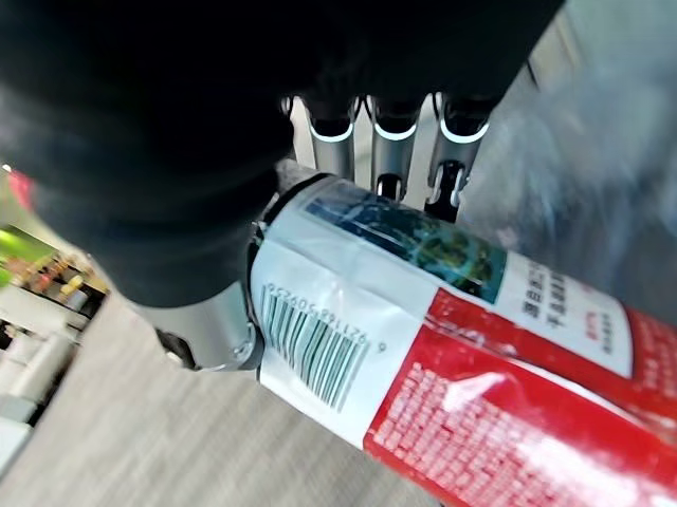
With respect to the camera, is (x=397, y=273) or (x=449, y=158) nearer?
(x=397, y=273)

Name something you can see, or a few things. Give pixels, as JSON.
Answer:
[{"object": "labelled bottle", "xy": [444, 350]}]

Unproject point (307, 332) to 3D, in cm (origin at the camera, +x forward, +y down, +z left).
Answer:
(8.5, 1.6, 0.4)

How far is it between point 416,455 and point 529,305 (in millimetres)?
43

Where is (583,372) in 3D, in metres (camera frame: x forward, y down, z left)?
(0.066, 0.021, -0.052)

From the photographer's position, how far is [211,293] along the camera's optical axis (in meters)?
0.069

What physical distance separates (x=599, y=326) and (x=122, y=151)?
0.325 ft

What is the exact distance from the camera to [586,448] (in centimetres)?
6.5

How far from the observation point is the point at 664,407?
6.3 cm

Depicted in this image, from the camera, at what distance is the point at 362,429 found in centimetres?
7.7

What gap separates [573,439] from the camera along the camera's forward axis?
6.5 centimetres

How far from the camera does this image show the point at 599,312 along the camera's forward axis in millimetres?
81

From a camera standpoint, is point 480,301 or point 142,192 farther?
point 480,301

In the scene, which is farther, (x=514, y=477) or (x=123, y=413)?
(x=123, y=413)

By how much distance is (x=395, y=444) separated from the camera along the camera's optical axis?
0.075 metres

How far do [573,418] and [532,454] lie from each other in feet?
0.038

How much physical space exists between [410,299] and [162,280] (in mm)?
53

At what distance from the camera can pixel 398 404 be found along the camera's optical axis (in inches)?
2.93
